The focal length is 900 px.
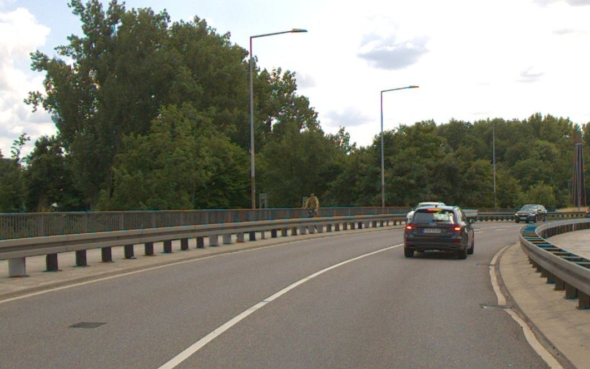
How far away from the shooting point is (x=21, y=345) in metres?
9.36

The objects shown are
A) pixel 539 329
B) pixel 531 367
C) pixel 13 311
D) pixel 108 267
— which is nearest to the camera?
pixel 531 367

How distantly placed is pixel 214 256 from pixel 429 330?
13812 mm

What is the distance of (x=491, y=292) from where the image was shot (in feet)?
50.7

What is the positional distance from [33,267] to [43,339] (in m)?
9.04

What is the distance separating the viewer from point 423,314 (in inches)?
487

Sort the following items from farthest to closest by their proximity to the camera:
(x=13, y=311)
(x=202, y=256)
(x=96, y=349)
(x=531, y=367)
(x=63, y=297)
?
(x=202, y=256) → (x=63, y=297) → (x=13, y=311) → (x=96, y=349) → (x=531, y=367)

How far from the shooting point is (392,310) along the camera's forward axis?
1281 cm

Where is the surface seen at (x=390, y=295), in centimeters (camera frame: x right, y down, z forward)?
(159, 176, 1490)

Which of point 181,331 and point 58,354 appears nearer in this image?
point 58,354

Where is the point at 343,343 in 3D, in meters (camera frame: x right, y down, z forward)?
(0.53, 1.67, 9.86)

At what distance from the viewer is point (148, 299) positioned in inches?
543

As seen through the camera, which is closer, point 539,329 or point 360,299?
point 539,329

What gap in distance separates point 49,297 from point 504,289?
7.72 metres

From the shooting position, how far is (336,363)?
338 inches

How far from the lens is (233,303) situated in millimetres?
13448

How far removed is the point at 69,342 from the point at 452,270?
12.3m

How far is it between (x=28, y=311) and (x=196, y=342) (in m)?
3.56

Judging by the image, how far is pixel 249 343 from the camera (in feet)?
31.7

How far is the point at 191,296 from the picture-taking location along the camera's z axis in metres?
14.3

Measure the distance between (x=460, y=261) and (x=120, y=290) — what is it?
447 inches

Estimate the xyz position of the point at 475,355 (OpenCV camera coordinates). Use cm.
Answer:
(186, 169, 917)

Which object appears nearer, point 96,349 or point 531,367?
point 531,367
